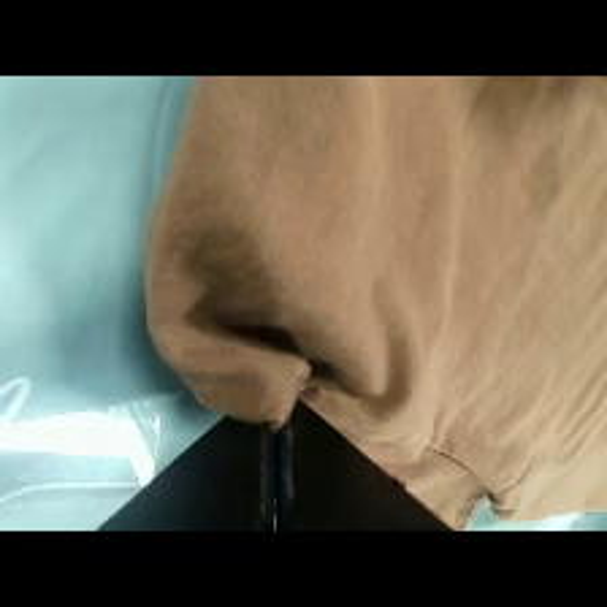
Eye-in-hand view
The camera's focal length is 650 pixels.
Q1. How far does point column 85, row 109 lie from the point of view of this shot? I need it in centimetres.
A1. Its depth is about 11 centimetres.

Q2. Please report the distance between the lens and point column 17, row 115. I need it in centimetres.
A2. About 10 centimetres.

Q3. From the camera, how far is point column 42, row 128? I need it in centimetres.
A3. I'd estimate 11 centimetres.

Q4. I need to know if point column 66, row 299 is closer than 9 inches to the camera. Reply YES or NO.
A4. YES.

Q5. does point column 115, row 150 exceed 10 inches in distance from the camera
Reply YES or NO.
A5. NO.

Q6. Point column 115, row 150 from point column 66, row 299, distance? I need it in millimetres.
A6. Roughly 30 millimetres in a straight line.

